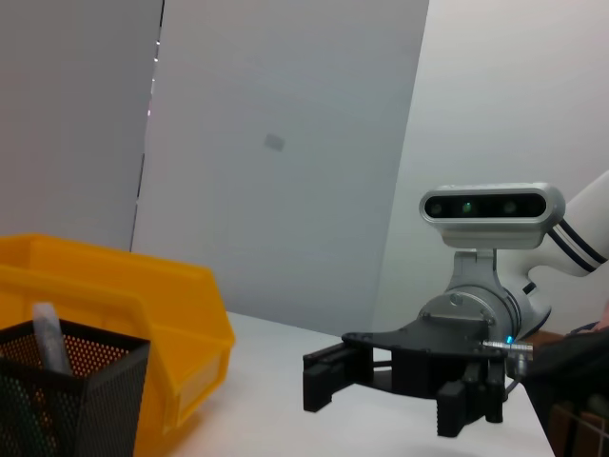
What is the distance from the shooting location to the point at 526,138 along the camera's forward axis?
2584mm

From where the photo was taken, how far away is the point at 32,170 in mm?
668

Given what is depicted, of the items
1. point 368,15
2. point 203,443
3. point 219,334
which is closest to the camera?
point 203,443

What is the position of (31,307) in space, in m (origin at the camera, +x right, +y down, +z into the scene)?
(-0.189, 0.054, 0.417)

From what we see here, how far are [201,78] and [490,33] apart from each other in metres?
2.00

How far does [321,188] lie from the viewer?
92.2cm

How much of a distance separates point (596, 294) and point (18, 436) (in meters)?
2.88

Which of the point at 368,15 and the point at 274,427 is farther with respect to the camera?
the point at 368,15

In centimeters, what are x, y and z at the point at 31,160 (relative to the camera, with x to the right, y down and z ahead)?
(-30.1, -8.1, 66.3)

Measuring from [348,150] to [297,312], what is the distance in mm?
274

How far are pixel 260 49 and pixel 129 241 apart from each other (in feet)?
1.18

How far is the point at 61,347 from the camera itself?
1.134 ft

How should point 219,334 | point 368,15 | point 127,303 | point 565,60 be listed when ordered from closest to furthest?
point 127,303, point 219,334, point 368,15, point 565,60

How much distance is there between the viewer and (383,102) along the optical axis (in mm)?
910

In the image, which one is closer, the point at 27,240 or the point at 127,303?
the point at 127,303

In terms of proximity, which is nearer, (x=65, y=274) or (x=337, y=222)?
(x=65, y=274)

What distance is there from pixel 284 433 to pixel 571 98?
249.3cm

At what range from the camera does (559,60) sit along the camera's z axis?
2.53 metres

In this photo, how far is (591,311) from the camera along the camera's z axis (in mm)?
2727

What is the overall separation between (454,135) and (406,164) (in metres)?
0.24

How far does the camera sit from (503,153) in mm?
2602

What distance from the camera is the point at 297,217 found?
92.6 cm

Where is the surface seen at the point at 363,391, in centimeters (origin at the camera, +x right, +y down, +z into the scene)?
(7.1, 17.3, 62.5)
